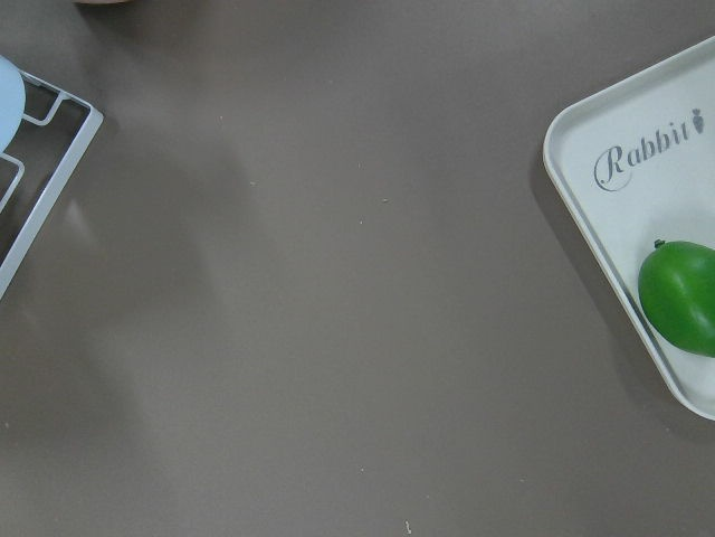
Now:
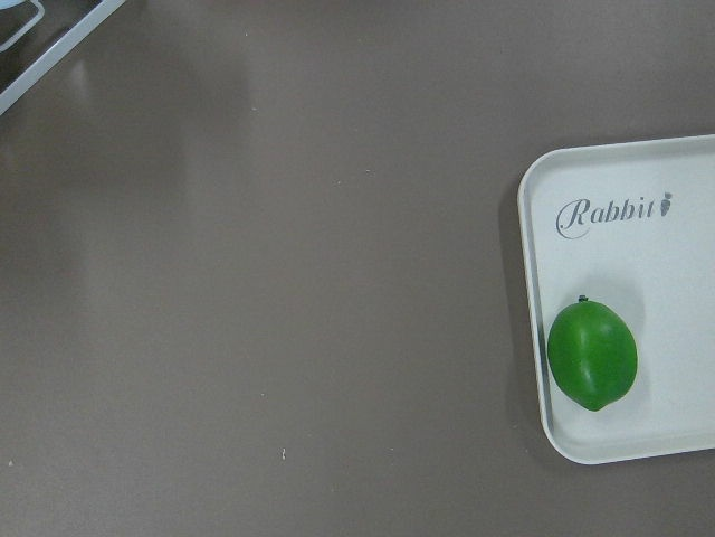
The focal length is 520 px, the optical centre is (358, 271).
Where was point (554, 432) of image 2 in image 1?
[689, 396]
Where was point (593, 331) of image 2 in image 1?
[688, 271]
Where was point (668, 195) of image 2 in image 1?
[696, 111]
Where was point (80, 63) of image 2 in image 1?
[73, 201]
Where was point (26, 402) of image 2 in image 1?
out of view
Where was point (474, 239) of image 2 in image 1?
[519, 228]
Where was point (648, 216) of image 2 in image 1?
[686, 139]
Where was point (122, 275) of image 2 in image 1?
[177, 395]
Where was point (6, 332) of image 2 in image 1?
[78, 498]
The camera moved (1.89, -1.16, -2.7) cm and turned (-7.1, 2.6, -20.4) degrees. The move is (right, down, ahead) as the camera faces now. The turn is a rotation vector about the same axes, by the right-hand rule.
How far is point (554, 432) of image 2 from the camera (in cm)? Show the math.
In image 1: (689, 396)
Lens distortion: small
With the camera's turn undone = (689, 396) rotated by (7.1, -2.6, 20.4) degrees = (598, 425)
Disparity in x = 598 − 554 = 44 px
Pixels from centre = 598 − 358 = 240 px
Depth = (focal length × move right − pixels from centre × move ahead) / disparity = (520 × 1.89 − 240 × (-2.7)) / 44 = (982.8 − (-648)) / 44 = 1630.8 / 44 = 37.1 cm
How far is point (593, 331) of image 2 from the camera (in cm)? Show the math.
In image 1: (688, 271)
Lens distortion: small
With the camera's turn undone = (688, 271) rotated by (7.1, -2.6, 20.4) degrees = (646, 316)
Disparity in x = 646 − 593 = 53 px
Pixels from centre = 646 − 358 = 288 px
Depth = (focal length × move right − pixels from centre × move ahead) / disparity = (520 × 1.89 − 288 × (-2.7)) / 53 = (982.8 − (-777.6)) / 53 = 1760.4 / 53 = 33.2 cm
